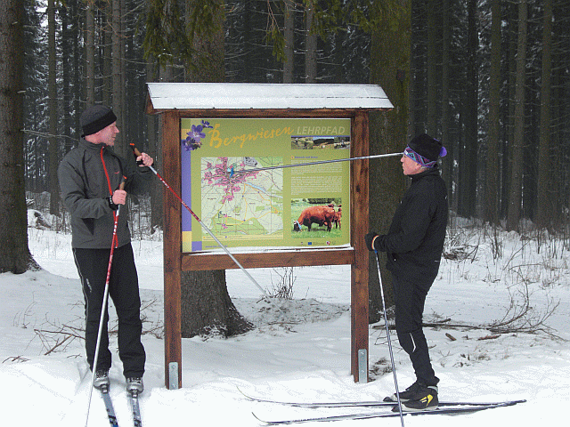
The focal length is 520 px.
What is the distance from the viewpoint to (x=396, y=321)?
12.9 feet

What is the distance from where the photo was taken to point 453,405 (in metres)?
3.79

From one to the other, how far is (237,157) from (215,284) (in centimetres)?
208

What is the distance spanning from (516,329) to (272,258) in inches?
134

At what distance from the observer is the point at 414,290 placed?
382 cm

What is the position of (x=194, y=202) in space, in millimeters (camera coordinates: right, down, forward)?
(-716, -88, 4156)

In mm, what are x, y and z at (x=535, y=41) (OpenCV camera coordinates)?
(11081, -7617, 23203)

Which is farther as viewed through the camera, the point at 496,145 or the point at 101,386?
the point at 496,145

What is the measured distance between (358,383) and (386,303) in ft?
7.50

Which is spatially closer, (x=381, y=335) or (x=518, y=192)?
(x=381, y=335)

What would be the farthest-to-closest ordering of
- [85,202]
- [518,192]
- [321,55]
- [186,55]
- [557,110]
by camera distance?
[321,55], [557,110], [518,192], [186,55], [85,202]

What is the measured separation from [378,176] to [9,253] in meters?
5.26

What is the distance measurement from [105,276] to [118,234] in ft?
1.05

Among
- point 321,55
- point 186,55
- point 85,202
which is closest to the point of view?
point 85,202

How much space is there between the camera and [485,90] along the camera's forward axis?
26766 millimetres

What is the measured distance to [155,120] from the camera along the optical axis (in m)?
20.5

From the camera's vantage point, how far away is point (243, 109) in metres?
3.95

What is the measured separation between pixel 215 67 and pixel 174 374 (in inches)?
133

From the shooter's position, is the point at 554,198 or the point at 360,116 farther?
the point at 554,198

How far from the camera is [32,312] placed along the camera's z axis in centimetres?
629

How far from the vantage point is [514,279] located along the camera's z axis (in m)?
8.96

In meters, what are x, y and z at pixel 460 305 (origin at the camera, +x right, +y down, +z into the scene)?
(2.48, 1.30, 7.43)

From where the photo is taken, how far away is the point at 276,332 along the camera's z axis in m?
6.14
